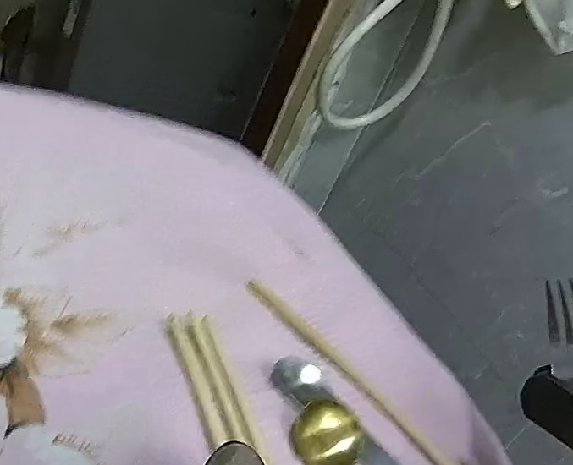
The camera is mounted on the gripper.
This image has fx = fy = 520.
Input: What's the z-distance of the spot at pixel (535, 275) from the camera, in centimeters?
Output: 70.5 centimeters
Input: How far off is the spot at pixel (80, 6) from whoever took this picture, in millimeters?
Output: 1020 millimeters
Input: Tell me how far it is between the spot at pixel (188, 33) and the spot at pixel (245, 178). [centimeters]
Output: 88.0 centimeters
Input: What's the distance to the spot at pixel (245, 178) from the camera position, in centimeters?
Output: 39.1 centimeters
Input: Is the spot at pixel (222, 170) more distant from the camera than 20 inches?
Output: no
